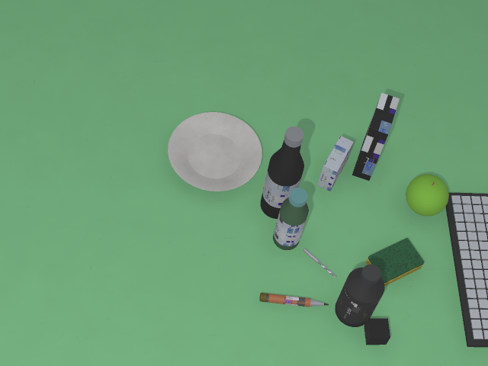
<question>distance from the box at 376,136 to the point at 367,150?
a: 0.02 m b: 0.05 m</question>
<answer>b: 0.05 m</answer>
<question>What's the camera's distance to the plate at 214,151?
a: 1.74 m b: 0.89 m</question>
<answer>a: 1.74 m</answer>
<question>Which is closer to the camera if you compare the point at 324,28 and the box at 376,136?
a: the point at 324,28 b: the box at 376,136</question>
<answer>b: the box at 376,136</answer>
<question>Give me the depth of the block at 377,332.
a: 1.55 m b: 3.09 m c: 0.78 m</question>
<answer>a: 1.55 m</answer>
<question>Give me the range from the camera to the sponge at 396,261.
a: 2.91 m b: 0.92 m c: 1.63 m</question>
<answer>c: 1.63 m</answer>
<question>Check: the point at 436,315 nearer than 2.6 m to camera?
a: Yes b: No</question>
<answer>a: Yes</answer>
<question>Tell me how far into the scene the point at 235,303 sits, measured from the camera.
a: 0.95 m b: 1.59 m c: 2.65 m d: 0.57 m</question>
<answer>b: 1.59 m</answer>
